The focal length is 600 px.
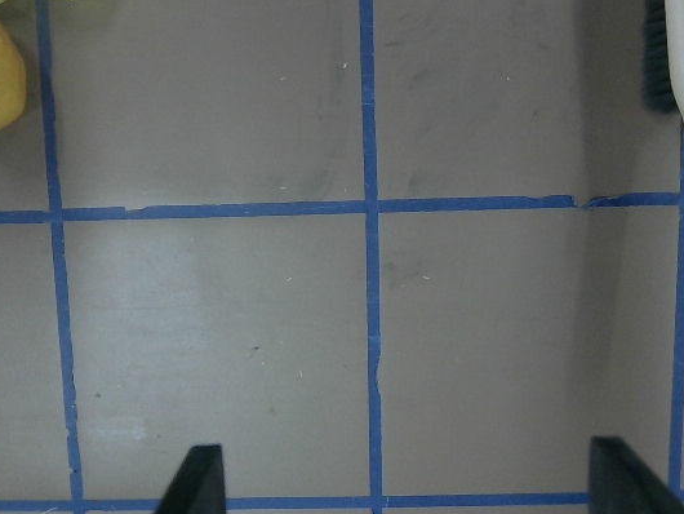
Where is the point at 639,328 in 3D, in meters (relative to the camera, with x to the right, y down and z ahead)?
(0.230, 0.056, 0.460)

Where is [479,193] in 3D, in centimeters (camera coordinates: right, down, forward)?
(10.4, -4.8, 45.1)

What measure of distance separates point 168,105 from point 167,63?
0.100ft

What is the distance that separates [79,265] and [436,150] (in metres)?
0.291

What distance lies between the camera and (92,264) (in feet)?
1.551

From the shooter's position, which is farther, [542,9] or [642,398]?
[642,398]

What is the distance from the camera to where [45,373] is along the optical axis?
487 mm

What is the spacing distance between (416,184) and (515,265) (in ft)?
0.324

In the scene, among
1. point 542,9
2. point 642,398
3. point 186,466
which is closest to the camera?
point 186,466

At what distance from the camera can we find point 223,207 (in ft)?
1.513

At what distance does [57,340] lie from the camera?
1.584 ft

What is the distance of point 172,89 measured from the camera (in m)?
0.451

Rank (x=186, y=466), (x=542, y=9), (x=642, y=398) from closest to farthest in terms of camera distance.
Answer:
(x=186, y=466)
(x=542, y=9)
(x=642, y=398)

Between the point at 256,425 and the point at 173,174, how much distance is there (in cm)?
20.8

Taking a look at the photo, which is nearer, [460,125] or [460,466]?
[460,125]

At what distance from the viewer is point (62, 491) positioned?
1.645 feet

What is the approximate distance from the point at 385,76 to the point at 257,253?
6.51 inches

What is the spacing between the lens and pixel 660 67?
43.0cm

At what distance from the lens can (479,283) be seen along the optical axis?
0.461 metres

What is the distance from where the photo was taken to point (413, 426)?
0.479 meters

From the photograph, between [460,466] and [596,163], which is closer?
[596,163]

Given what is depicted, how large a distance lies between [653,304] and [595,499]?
14.26 inches

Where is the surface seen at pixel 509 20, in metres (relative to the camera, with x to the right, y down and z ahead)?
(0.123, -0.174, 0.431)
